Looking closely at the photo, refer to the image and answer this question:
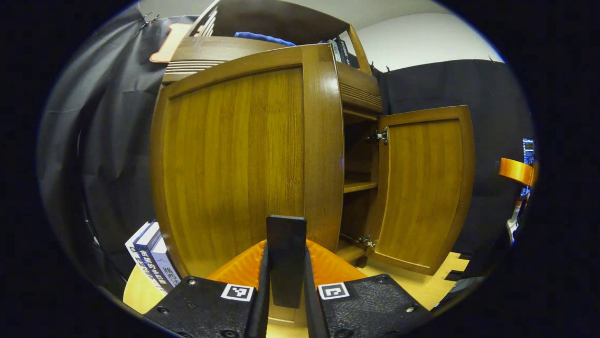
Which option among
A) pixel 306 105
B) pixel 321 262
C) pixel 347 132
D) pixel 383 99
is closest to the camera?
pixel 321 262

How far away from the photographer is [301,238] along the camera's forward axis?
110mm

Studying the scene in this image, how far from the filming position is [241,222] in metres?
0.155

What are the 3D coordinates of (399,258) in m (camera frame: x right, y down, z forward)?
(0.323, 0.323, 0.396)

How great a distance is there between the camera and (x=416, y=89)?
2.625ft

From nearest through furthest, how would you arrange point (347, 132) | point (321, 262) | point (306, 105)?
point (321, 262)
point (306, 105)
point (347, 132)

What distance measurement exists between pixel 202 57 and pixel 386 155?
51.1 centimetres

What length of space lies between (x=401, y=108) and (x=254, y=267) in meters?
1.367

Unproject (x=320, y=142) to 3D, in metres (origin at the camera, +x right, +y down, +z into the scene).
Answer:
(0.019, -0.027, 0.145)

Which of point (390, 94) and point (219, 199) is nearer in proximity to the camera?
point (219, 199)

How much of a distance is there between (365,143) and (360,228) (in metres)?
0.329

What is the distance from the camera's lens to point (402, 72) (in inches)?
33.76

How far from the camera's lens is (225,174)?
0.513 ft

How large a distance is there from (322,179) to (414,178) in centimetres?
36.0

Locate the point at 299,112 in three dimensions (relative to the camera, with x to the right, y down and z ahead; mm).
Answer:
(0, -60, 149)

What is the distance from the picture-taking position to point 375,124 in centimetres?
45.5

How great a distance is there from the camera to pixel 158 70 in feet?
1.254

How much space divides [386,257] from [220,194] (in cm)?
54.9

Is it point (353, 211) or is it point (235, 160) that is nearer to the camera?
point (235, 160)

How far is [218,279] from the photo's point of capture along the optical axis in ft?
0.229

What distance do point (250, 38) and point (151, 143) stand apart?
31.0 centimetres

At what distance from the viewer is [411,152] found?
14.60 inches

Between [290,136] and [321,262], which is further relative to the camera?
[290,136]
